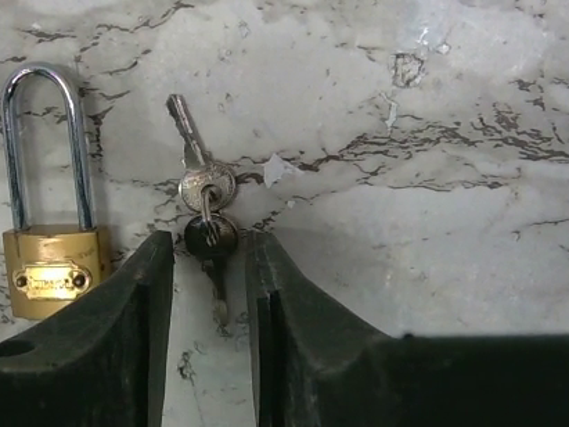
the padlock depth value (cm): 15.3
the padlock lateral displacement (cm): 4.4 to the left
